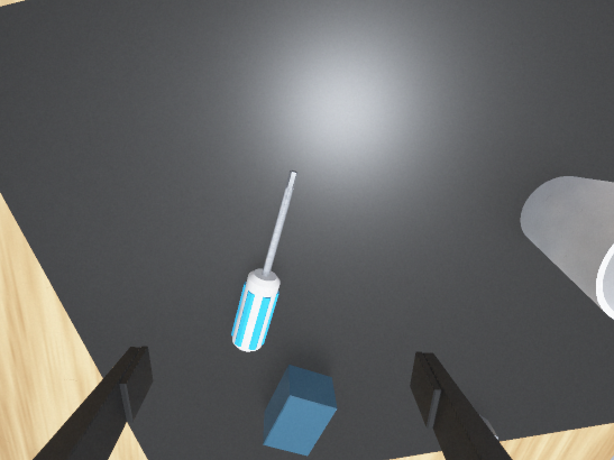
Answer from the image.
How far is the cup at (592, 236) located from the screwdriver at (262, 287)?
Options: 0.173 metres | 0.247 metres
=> 0.173 metres
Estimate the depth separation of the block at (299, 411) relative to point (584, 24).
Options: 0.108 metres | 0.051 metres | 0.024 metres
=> 0.051 metres
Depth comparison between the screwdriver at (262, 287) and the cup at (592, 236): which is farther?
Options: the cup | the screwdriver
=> the screwdriver
